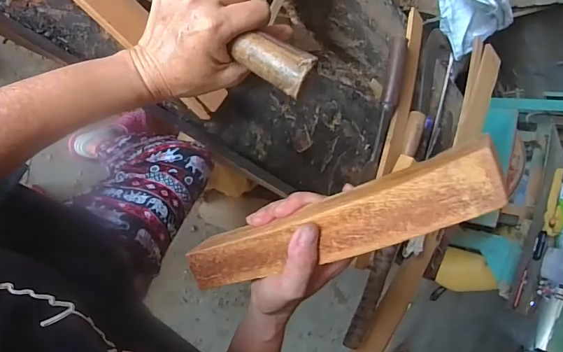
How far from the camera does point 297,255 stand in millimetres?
320

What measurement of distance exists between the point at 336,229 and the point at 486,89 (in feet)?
2.752

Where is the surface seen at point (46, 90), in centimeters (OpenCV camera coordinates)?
(-16.5, -6.0, 26.9)

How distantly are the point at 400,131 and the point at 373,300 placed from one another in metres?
0.291

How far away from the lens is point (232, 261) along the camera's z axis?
377 millimetres

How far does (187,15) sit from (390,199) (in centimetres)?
18.9

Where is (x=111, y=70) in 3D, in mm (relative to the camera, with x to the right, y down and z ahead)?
(-125, -79, 296)

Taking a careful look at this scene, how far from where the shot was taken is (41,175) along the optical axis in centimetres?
99.1

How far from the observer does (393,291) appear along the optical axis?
0.806 meters

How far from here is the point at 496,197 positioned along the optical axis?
256mm

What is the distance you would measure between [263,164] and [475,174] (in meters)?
0.342

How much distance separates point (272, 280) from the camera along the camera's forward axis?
347mm

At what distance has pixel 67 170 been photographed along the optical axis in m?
1.026

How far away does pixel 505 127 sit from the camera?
5.788ft

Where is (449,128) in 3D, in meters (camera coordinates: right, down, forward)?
(0.381, -0.092, 0.906)

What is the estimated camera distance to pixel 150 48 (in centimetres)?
30.6
